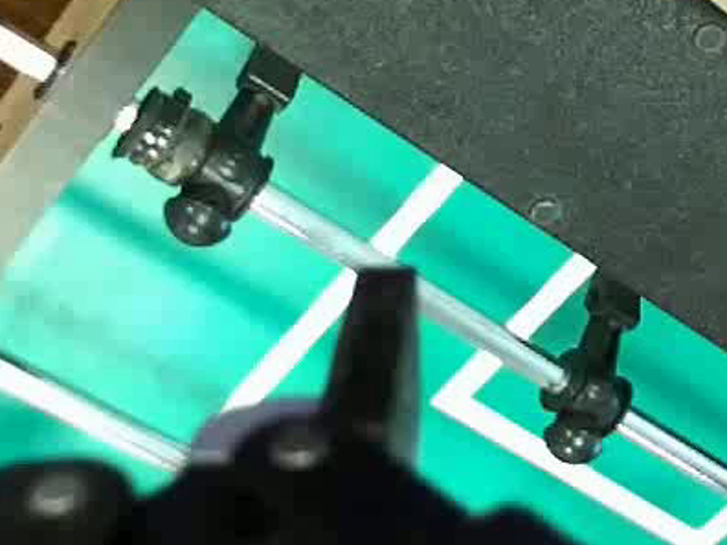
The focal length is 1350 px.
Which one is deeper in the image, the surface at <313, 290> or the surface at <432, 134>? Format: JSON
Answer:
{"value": "surface at <313, 290>"}
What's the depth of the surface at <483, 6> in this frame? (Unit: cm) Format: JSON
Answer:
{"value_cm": 52.3}
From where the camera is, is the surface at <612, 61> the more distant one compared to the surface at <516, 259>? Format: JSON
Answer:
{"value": false}
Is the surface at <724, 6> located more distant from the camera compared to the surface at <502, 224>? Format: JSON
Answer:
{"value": false}
